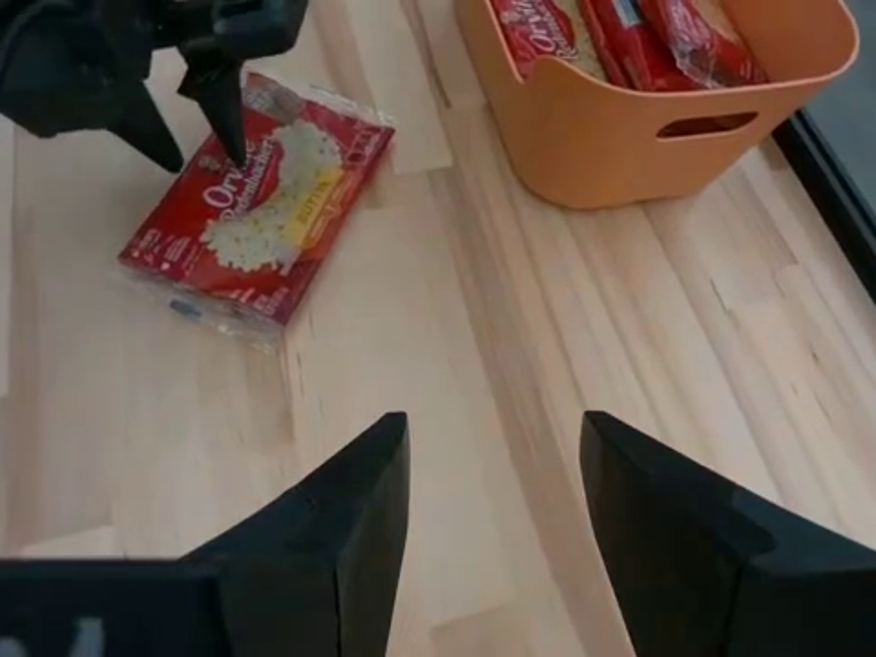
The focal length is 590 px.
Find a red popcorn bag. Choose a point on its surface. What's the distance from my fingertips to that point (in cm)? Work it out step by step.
Where the fingertips would meet: pixel (503, 432), depth ≈ 10.9 cm
Red popcorn bag: pixel (234, 239), depth ≈ 33.5 cm
Ahead = object depth - fingertip depth = 33.5 - 10.9 = 22.6 cm
Right of the fingertips ≈ -13.1 cm
Down from the fingertips ≈ -7.1 cm
Straight-line distance = √(ahead² + right² + down²) = √(22.6² + (-13.1)² + (-7.1)²) = 27.1 cm
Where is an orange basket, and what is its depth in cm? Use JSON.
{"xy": [594, 157], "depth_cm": 33.7}
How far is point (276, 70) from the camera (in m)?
0.42
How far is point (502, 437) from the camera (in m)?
0.33
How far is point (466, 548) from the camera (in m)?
0.30
